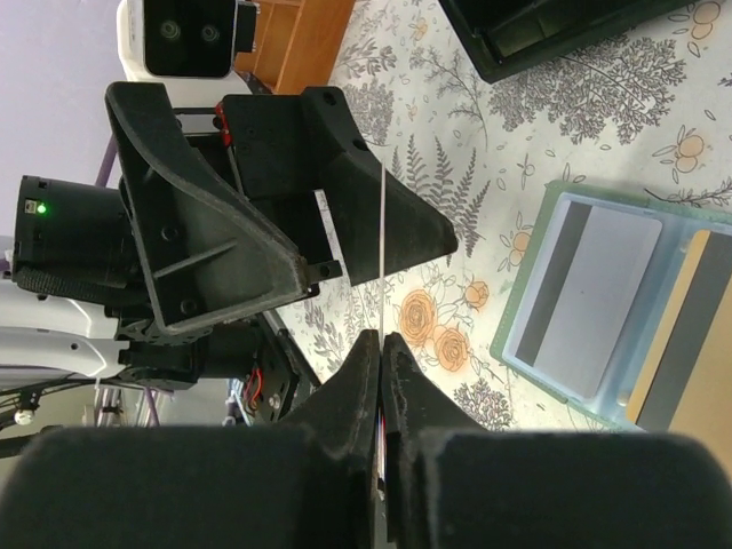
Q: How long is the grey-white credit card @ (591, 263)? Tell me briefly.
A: Around 0.085 m long.
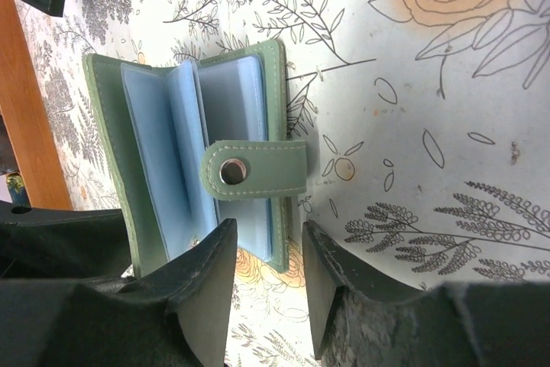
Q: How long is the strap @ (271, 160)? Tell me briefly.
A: Around 0.042 m long.
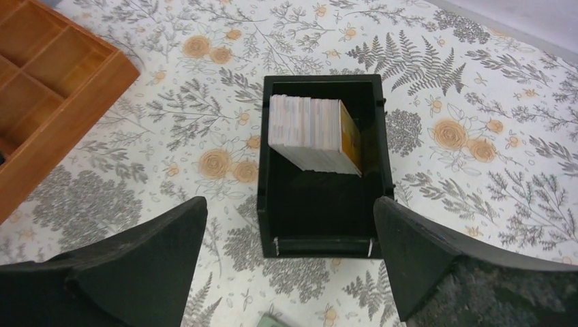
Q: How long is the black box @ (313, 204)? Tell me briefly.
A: Around 0.180 m long.
